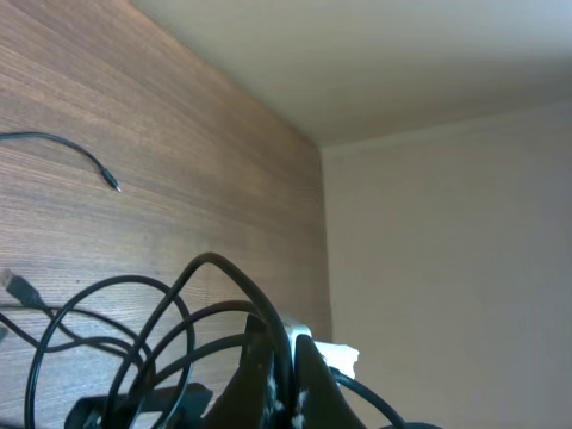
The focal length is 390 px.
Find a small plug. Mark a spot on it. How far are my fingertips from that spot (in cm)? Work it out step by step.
Where the fingertips would meet: pixel (285, 352), depth: about 9.5 cm
Small plug: pixel (19, 287), depth: about 32.4 cm
Forward = object depth - fingertip depth = 32.4 - 9.5 = 22.9 cm
Right of the fingertips: about -22.7 cm
Down from the fingertips: about 2.8 cm
Total distance = sqrt(forward^2 + right^2 + down^2) = sqrt(22.9^2 + (-22.7)^2 + 2.8^2) = 32.4 cm
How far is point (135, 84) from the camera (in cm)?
46.9
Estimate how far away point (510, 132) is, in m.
0.814
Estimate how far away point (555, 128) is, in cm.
77.3
